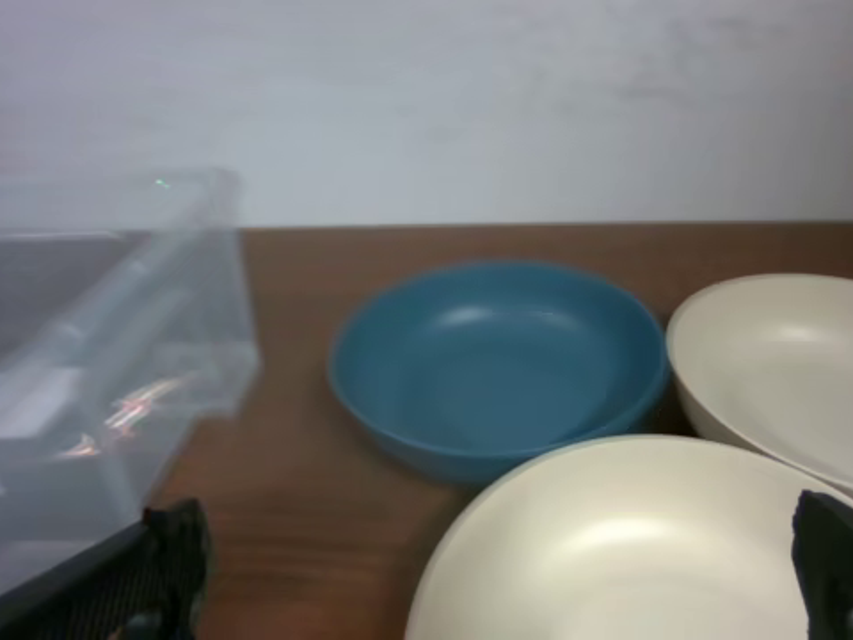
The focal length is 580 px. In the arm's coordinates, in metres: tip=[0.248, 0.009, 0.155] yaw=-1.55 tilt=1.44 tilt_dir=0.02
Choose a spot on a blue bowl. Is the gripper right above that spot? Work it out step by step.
Blue bowl: pixel (498, 361)
Going straight down, the gripper lands: below the image
Gap right in the image ≈ 0.003 m
Gap up in the image ≈ 0.267 m
Image right, in the arm's axes = (cos(yaw), sin(yaw)) = (cos(-1.55), sin(-1.55)) = (0.021, -1.000)
Image up, in the arm's axes = (-sin(yaw), cos(yaw)) = (1.000, 0.021)
Move = gap right × image right + gap up × image up = 0.003 × (0.021, -1.000) + 0.267 × (1.000, 0.021) = (0.267, 0.003) m
New position = tip + move = (0.248, 0.009) + (0.267, 0.003) = (0.515, 0.012) m
Distance to move = √(0.267² + 0.003²) = 0.267 m
Lined up (within 0.02 m)? 0.267 ≥ 0.02, so no
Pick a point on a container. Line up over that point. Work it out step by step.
Container: pixel (91, 349)
Going straight down, the gripper lands: below the image
Gap right in the image ≈ -0.175 m
Gap up in the image ≈ 0.142 m
Image right, in the arm's axes = (cos(yaw), sin(yaw)) = (cos(-1.55), sin(-1.55)) = (0.021, -1.000)
Image up, in the arm's axes = (-sin(yaw), cos(yaw)) = (1.000, 0.021)
Move = gap right × image right + gap up × image up = -0.175 × (0.021, -1.000) + 0.142 × (1.000, 0.021) = (0.138, 0.178) m
New position = tip + move = (0.248, 0.009) + (0.138, 0.178) = (0.386, 0.187) m
Distance to move = √(0.138² + 0.178²) = 0.225 m
Lined up before moving (within 0.02 m)? 0.225 ≥ 0.02, so no
